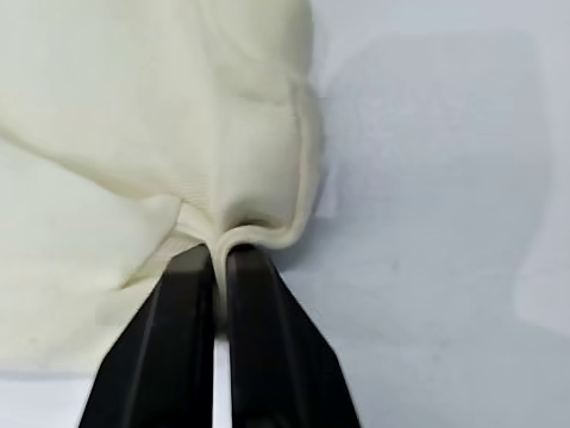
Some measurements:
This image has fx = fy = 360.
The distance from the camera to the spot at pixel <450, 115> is 100 millimeters.
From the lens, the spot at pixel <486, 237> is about 97 millimeters away.
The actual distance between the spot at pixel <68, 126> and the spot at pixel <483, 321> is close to 124 millimeters.
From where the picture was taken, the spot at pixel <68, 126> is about 101 millimeters away.
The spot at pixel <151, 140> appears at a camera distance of 97 millimeters.
